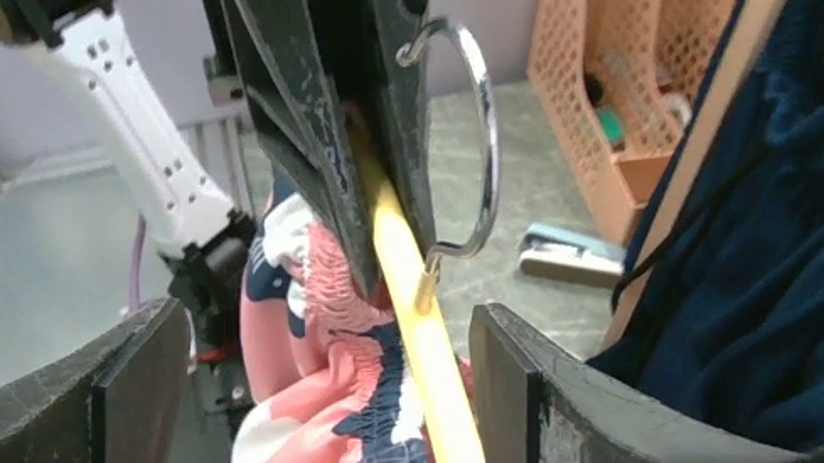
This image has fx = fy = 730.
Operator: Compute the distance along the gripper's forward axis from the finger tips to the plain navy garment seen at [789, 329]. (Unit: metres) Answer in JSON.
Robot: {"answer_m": 0.074}
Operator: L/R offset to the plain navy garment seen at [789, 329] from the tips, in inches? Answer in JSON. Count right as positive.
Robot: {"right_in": 7.0}
